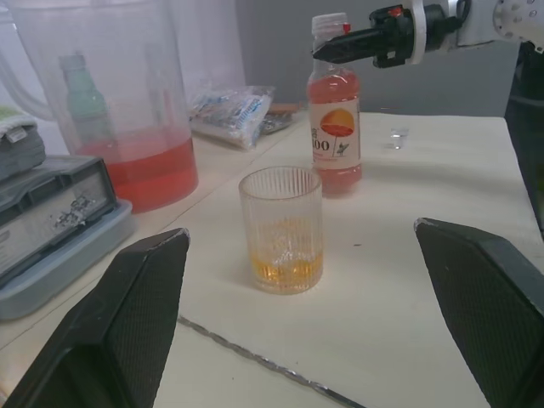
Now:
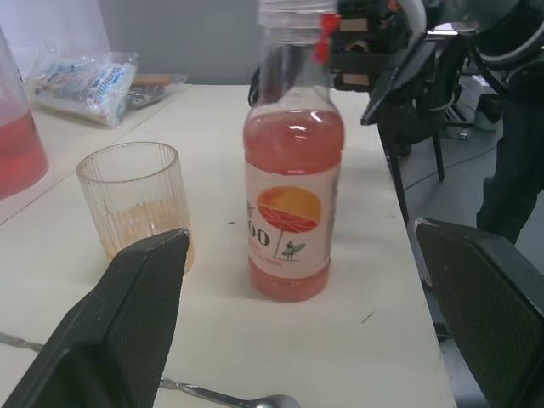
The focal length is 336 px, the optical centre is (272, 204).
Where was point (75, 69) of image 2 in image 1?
[221, 100]
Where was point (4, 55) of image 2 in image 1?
[180, 93]
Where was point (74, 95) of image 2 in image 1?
[219, 122]
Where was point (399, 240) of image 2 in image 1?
hidden
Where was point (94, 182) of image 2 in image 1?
[252, 198]
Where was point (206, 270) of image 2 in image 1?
[332, 286]
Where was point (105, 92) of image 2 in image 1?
[245, 119]
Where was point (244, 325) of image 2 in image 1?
[369, 342]
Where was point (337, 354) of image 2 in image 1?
[467, 389]
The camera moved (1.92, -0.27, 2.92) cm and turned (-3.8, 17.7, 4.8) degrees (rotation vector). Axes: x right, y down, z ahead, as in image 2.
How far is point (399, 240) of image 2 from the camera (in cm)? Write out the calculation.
Same point in image 1: hidden, so can't triangulate
Depth ≈ 29.6 cm
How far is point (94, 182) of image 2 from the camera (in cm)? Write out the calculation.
Same point in image 1: (252, 198)
Lens distortion: small
With the camera's turn undone = (252, 198) rotated by (3.8, -17.7, -4.8) degrees = (141, 181)
Parallax in x = 141 - 94 = 47 px
Pixels from centre = 141 - 272 = -131 px
Depth = (focal length · move right - pixels from centre · move ahead) / parallax = (336 · 1.92 - (-131) · 2.92) / 47 = (645.12 - (-382.52)) / 47 = 1027.64 / 47 = 21.9 cm
